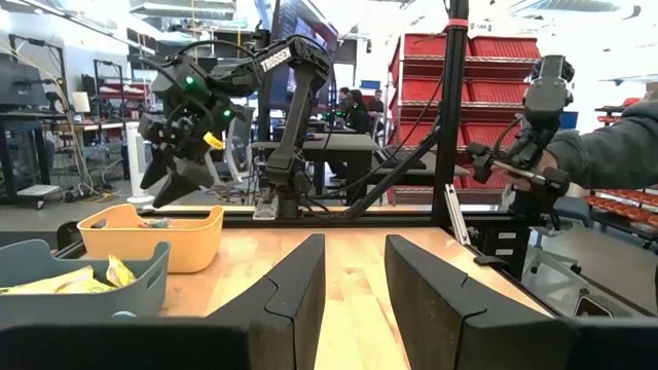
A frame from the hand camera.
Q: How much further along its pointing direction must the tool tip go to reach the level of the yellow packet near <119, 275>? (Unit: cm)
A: 25.1 centimeters
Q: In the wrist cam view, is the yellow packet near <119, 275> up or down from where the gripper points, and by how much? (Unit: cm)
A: 18.6 centimeters down
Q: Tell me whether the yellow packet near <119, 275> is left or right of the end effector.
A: left
